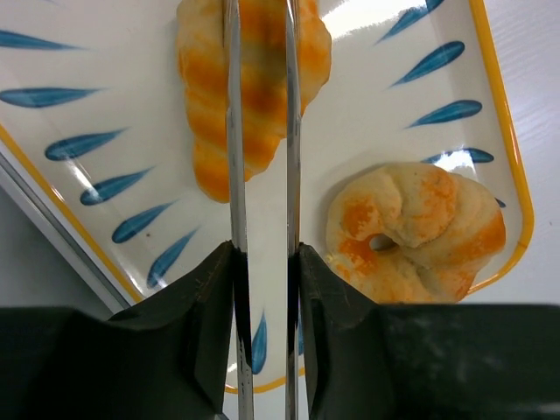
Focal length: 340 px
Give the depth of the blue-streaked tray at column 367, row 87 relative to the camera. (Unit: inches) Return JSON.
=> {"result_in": 8.1}
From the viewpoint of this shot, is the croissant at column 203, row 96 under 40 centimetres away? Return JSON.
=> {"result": true}
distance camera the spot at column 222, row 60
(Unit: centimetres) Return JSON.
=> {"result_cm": 15.2}
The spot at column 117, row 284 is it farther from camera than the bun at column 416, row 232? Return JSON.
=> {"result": true}
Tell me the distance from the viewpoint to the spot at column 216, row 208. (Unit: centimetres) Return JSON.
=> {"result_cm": 22.2}
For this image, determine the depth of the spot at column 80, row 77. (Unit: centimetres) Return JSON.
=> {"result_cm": 18.7}
